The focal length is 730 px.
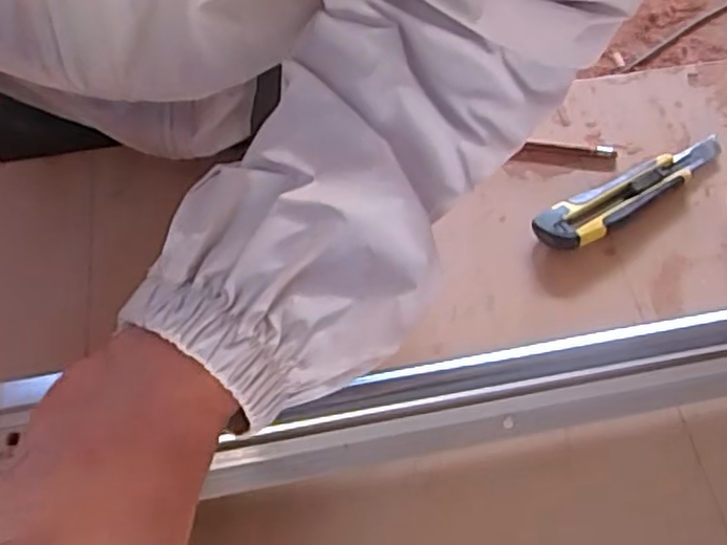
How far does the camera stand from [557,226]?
20.51 inches

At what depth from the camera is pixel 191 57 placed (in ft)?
1.254

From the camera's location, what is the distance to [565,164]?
569 mm

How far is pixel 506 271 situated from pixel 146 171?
0.947 ft

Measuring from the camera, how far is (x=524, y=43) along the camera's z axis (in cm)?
28.5

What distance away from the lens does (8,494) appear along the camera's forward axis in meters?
0.218

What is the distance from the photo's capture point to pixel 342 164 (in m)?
0.265

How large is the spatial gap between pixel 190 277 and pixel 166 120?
0.294 meters

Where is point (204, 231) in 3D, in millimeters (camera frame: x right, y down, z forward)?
(-54, -15, 266)

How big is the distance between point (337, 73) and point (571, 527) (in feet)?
1.038

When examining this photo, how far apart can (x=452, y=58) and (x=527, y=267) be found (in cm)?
26.4

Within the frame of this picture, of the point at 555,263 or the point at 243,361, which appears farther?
the point at 555,263

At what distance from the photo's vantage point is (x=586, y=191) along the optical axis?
53.6 centimetres

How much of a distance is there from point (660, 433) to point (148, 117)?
1.328ft

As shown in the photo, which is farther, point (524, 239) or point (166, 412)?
point (524, 239)

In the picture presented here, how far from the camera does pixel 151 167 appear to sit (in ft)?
1.945

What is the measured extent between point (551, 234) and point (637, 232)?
0.229ft

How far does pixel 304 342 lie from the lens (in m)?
0.261

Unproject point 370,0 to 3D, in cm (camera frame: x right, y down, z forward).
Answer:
(0.4, -11.1, 29.7)

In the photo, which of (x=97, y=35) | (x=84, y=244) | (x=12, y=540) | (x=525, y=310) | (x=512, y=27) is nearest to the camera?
(x=12, y=540)

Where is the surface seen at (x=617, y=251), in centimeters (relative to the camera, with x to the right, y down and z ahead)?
(19.1, -1.6, 52.3)

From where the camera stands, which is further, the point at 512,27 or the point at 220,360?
the point at 512,27

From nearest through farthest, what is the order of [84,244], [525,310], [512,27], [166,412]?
[166,412], [512,27], [525,310], [84,244]
